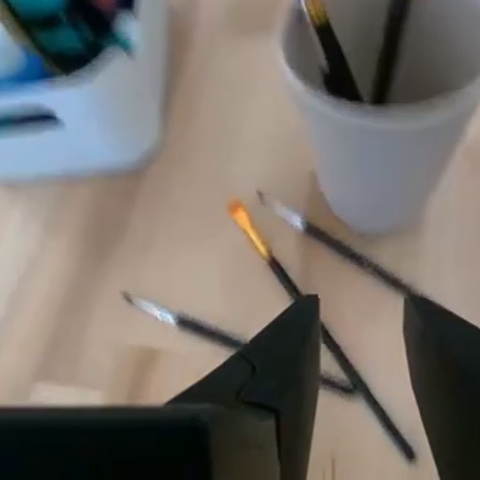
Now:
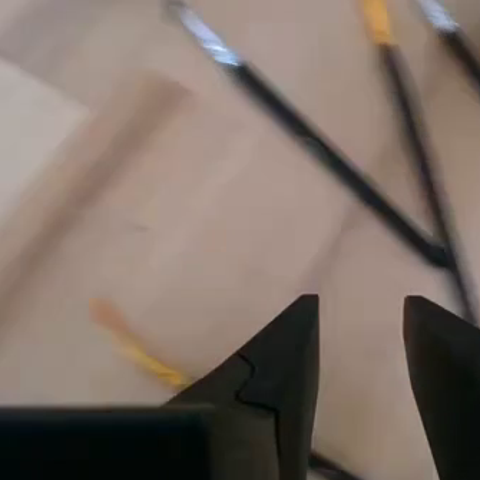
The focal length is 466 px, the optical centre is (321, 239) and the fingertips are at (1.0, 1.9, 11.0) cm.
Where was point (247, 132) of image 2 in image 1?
[201, 358]
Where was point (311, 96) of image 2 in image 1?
[233, 313]
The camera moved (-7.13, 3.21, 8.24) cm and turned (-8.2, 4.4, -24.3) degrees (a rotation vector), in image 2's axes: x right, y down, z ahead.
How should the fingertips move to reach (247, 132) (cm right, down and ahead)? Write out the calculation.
In image 1: (201, 358)
Lens distortion: small
Without the rotation = (201, 358) rotated by (8.2, -4.4, 24.3) degrees = (140, 226)
Parallax in x = 140 - 247 = -107 px
Pixels from centre = 140 - 321 = -181 px
Depth = (focal length * move right - pixels from centre * move ahead) / parallax = (466 * (-7.13) - (-181) * 8.24) / (-107) = (-3322.58 - (-1491.44)) / (-107) = -1831.14 / (-107) = 17.1 cm
Right of the camera = (x - centre x) * depth / focal length = (247 - 321) * 17.1 / 466 = -2.7 cm
Down from the camera = (y - centre y) * depth / focal length = (132 - 239) * 17.1 / 466 = -3.9 cm
From the fingertips = (right, down, depth) - fingertips = (-2.7, -3.9, 17.1) - (1.0, 1.9, 11.0) = (-3.7, -5.8, 6.1) cm
Between the fingers? no
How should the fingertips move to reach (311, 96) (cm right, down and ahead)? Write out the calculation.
In image 1: (233, 313)
Lens distortion: small
Without the rotation = (233, 313) rotated by (8.2, -4.4, 24.3) degrees = (188, 198)
Parallax in x = 188 - 311 = -123 px
Pixels from centre = 188 - 321 = -133 px
Depth = (focal length * move right - pixels from centre * move ahead) / parallax = (466 * (-7.13) - (-133) * 8.24) / (-123) = (-3322.58 - (-1095.92)) / (-123) = -2226.66 / (-123) = 18.1 cm
Right of the camera = (x - centre x) * depth / focal length = (311 - 321) * 18.1 / 466 = -0.4 cm
Down from the camera = (y - centre y) * depth / focal length = (96 - 239) * 18.1 / 466 = -5.6 cm
From the fingertips = (right, down, depth) - fingertips = (-0.4, -5.6, 18.1) - (1.0, 1.9, 11.0) = (-1.4, -7.5, 7.1) cm
Between the fingers? no
